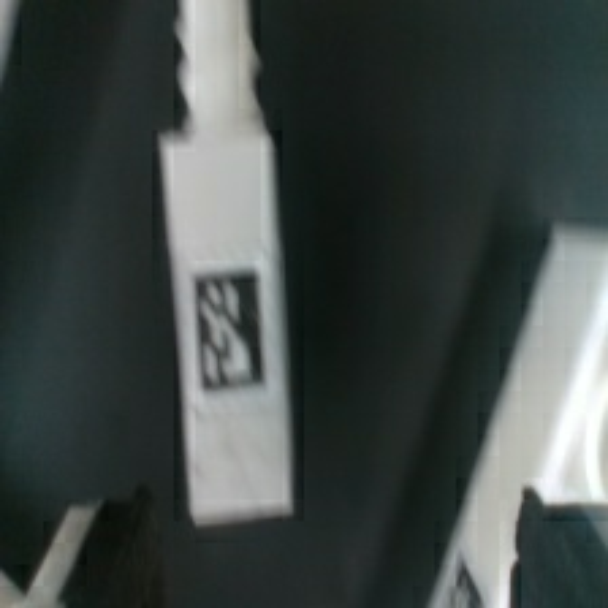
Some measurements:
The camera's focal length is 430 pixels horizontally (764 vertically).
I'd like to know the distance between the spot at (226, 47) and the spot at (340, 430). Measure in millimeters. 85
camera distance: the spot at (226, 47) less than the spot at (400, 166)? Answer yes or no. yes
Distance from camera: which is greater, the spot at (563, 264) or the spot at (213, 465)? spot at (563, 264)
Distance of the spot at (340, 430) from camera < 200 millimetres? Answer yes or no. yes
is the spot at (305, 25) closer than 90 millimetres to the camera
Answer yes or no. no
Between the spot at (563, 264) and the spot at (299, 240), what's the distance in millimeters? 93
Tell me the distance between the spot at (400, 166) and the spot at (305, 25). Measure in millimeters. 44
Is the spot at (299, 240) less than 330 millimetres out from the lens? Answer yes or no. yes
